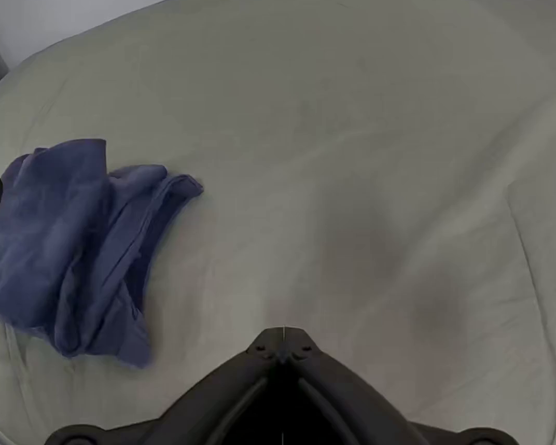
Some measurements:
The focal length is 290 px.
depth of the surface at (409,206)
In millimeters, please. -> 194 millimeters
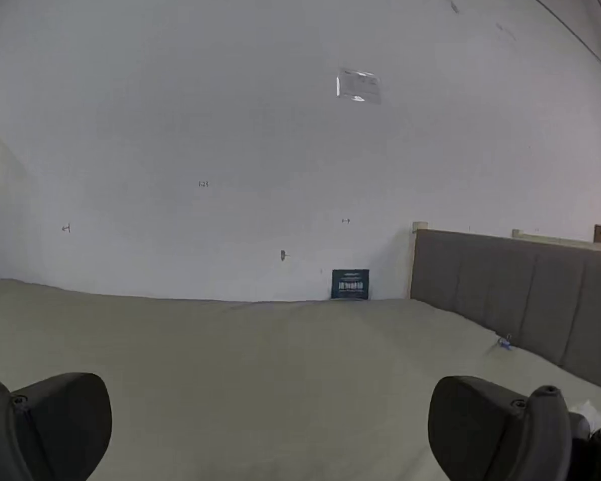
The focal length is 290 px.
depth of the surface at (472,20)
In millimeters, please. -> 1326 millimeters
